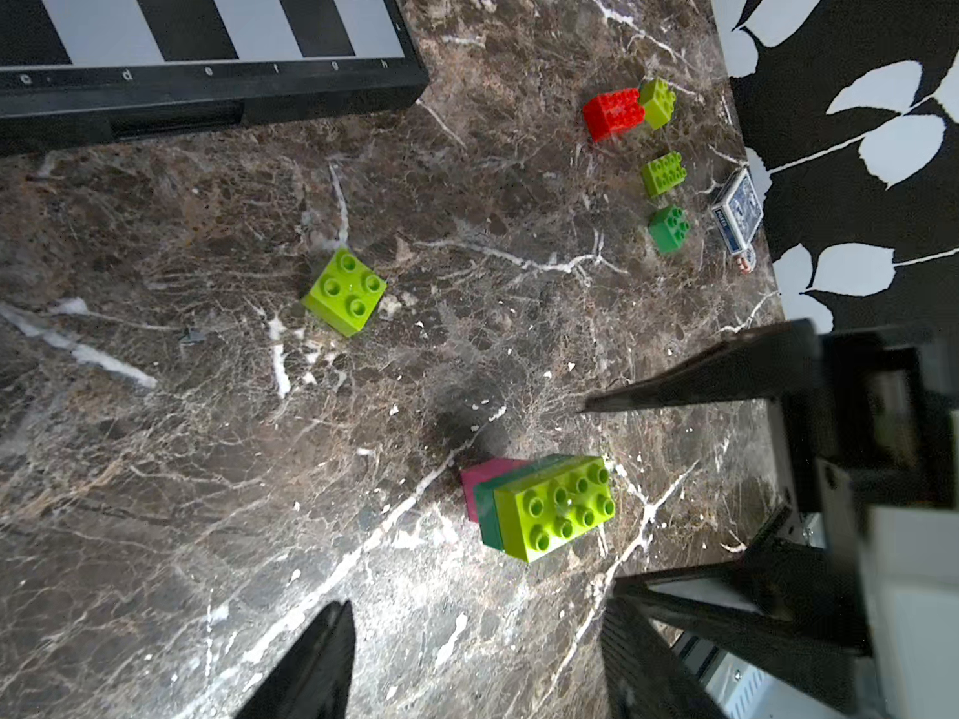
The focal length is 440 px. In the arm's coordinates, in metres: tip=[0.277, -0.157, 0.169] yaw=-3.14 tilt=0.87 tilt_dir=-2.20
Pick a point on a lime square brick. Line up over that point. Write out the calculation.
Lime square brick: at (346, 292)
Spot straight below the gripper: (294, 528)
Error right in the picture ≈ 0.013 m
Error up in the picture ≈ 0.114 m
Picture right, in the arm's axes = (cos(yaw), sin(yaw)) = (cos(-3.14), sin(-3.14)) = (-1.000, -0.002)
Picture up, in the arm's axes = (-sin(yaw), cos(yaw)) = (0.002, -1.000)
Move = error right × picture right + error up × picture up = 0.013 × (-1.000, -0.002) + 0.114 × (0.002, -1.000) = (-0.013, -0.114) m
Target = tip + move = (0.277, -0.157) + (-0.013, -0.114) = (0.264, -0.271) m
Distance to move = √((-0.013)² + (-0.114)²) = 0.115 m
Lined up before moving (within 0.02 m)? 0.115 ≥ 0.02, so no
